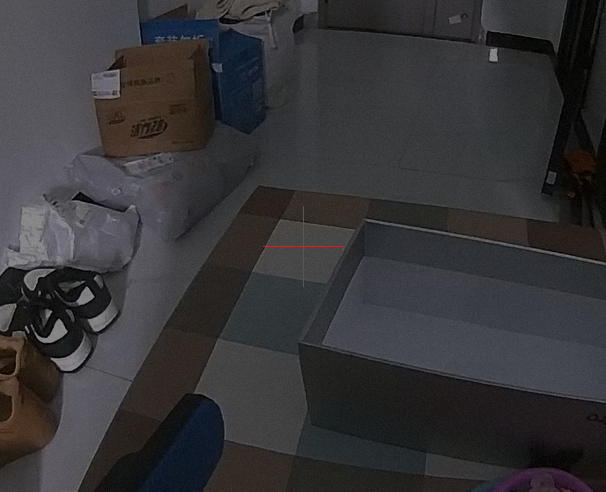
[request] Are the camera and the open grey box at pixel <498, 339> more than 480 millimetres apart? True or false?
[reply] false
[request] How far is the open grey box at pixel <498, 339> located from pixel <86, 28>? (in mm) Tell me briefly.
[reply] Somewhere around 1169 millimetres.
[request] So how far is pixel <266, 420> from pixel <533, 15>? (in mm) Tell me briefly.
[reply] Best guess: 2509 millimetres.
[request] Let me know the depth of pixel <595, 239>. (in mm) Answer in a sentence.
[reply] It's 345 millimetres away.
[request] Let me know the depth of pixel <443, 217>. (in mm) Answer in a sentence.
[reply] That's 383 millimetres.
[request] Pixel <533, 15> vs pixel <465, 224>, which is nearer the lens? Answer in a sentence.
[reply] Pixel <465, 224> is in front.
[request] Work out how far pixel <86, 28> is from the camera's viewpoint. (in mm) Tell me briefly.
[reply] Close to 1043 millimetres.
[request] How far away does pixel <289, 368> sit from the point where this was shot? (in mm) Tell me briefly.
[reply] 274 millimetres or so.
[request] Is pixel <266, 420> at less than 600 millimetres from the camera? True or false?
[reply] true
